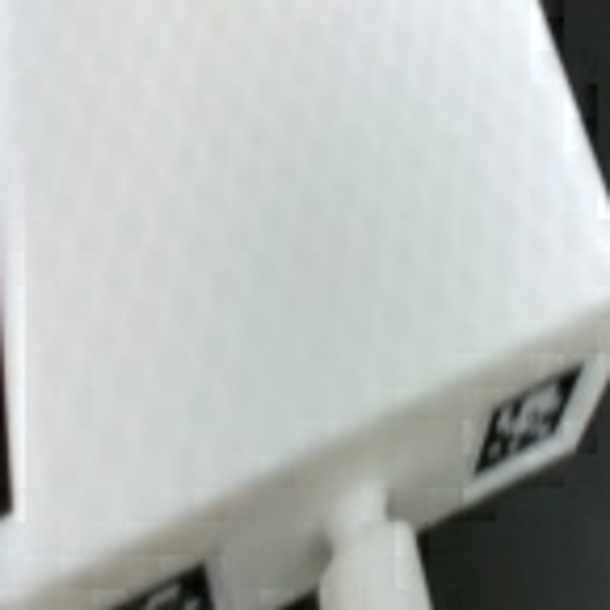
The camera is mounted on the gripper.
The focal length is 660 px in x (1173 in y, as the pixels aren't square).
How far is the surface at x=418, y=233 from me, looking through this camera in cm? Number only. 11.9
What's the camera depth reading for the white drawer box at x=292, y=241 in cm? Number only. 11.9
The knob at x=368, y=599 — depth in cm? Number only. 11.6
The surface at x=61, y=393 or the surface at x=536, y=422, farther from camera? surface at x=536, y=422
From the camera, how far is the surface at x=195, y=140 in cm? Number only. 12.5
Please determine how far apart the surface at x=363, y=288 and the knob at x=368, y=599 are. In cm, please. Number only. 3.1
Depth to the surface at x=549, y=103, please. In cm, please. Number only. 12.7
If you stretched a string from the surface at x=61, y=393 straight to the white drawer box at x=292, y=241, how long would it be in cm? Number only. 4.0
